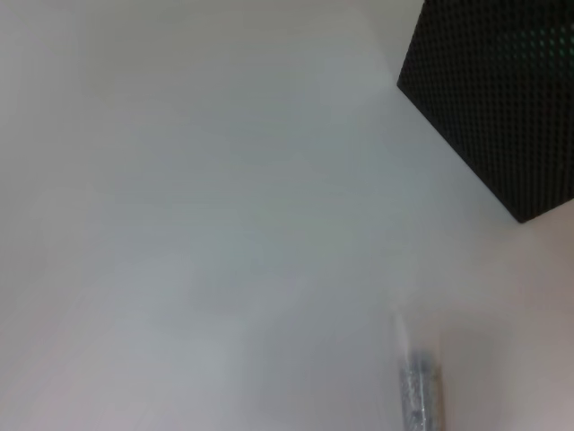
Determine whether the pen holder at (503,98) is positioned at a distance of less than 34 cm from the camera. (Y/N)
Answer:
Y
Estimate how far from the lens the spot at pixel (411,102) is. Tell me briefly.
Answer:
Looks like 20.8 cm.
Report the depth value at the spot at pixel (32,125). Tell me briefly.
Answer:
Estimated at 21.1 cm.
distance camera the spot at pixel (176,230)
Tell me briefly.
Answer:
20.2 cm.
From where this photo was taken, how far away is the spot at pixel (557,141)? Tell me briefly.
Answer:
About 14.7 cm from the camera.
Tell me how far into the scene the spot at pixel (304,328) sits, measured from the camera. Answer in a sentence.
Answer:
The camera is 19.4 cm from the spot at pixel (304,328).
